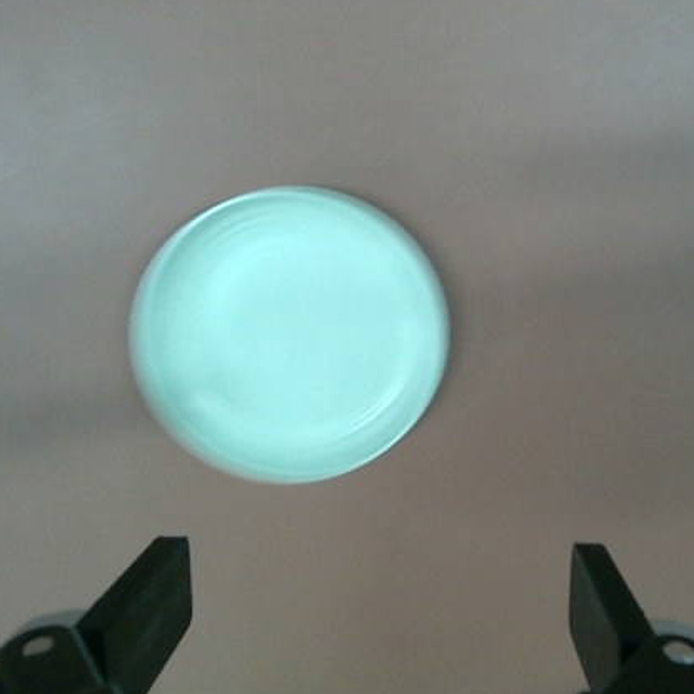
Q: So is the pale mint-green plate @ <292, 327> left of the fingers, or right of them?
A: left
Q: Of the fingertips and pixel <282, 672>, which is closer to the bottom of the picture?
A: pixel <282, 672>
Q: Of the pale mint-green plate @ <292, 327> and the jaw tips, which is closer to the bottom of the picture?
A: the jaw tips
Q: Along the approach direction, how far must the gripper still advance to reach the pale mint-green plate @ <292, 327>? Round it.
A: about 28 cm
